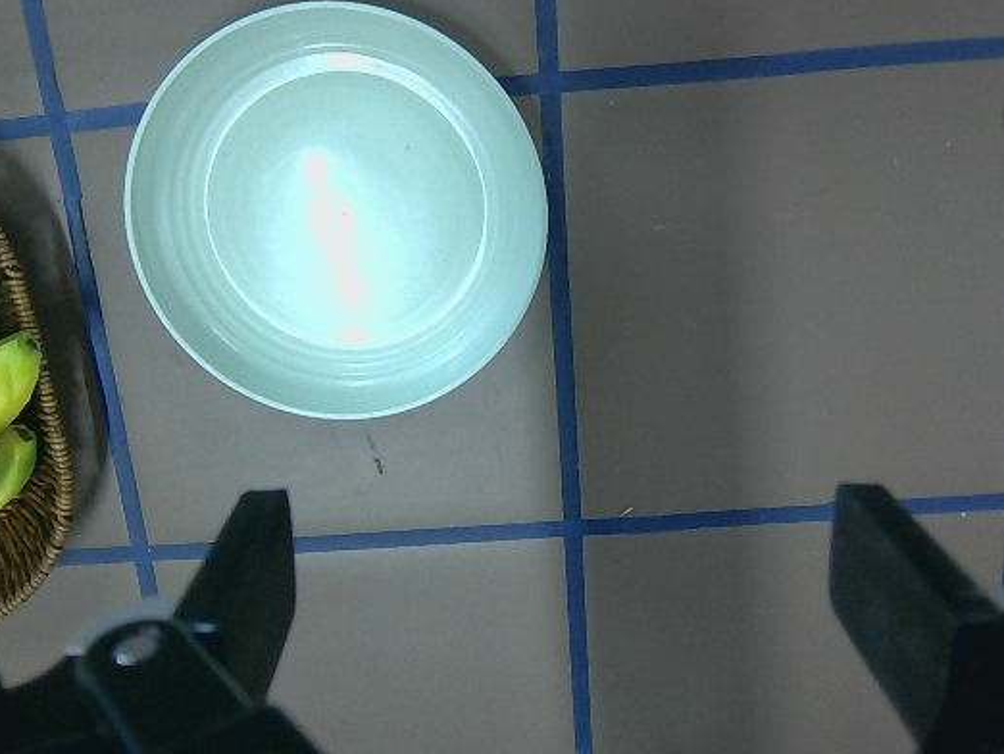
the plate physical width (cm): 19.3
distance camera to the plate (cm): 43.0
